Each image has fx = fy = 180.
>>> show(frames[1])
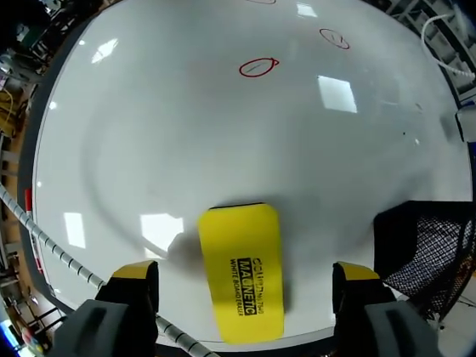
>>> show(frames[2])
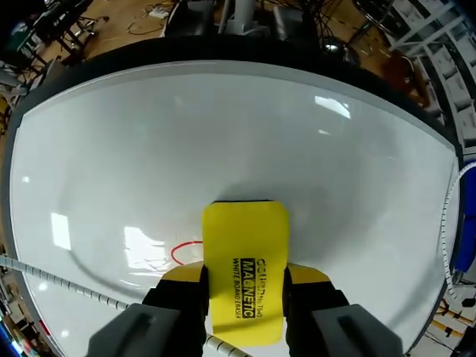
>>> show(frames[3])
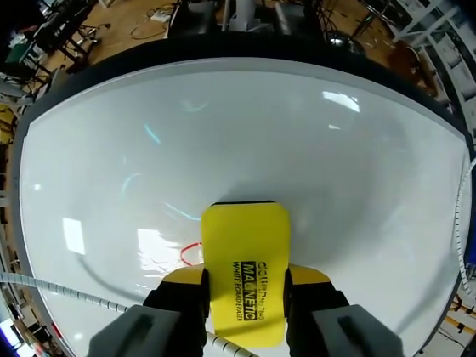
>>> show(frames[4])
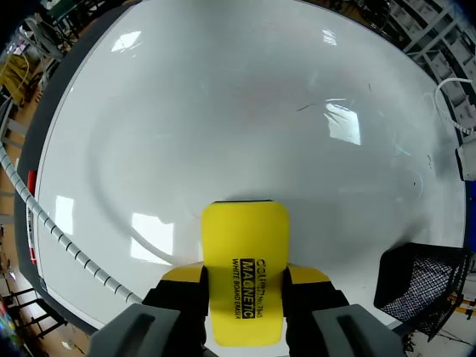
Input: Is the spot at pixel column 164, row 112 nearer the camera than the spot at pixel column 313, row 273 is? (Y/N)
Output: N
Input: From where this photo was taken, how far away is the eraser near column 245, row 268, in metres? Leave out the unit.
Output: 0.087
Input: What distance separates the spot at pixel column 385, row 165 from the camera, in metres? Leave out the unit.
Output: 0.151
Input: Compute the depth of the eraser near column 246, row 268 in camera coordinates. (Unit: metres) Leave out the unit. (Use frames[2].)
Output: 0.086
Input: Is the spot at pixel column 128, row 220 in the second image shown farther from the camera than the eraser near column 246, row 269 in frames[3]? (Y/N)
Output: Y
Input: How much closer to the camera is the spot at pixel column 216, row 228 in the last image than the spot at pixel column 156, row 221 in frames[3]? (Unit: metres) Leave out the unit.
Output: 0.028
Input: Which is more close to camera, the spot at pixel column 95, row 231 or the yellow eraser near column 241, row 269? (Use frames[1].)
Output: yellow eraser near column 241, row 269
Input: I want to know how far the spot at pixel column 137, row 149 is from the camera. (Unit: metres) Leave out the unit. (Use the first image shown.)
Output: 0.136
